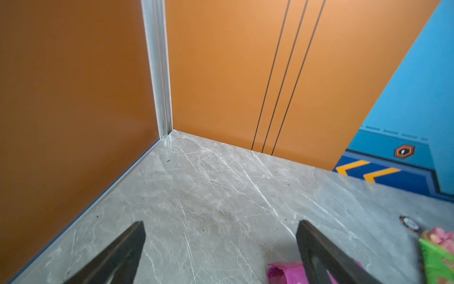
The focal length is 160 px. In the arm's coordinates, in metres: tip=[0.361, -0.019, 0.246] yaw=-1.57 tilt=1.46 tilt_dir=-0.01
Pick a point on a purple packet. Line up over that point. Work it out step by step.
Purple packet: at (287, 272)
Going straight down, the gripper lands: below the image
Offset right in the image ≈ 0.112 m
Offset up in the image ≈ 0.043 m
Image right, in the arm's axes = (cos(yaw), sin(yaw)) = (cos(-1.57), sin(-1.57)) = (0.001, -1.000)
Image up, in the arm's axes = (-sin(yaw), cos(yaw)) = (1.000, 0.001)
Move = offset right × image right + offset up × image up = 0.112 × (0.001, -1.000) + 0.043 × (1.000, 0.001) = (0.043, -0.112) m
New position = tip + move = (0.361, -0.019) + (0.043, -0.112) = (0.404, -0.131) m
Distance to move = √(0.043² + (-0.112)²) = 0.120 m
Lined up before the move (within 0.02 m)? 0.120 ≥ 0.02, so no
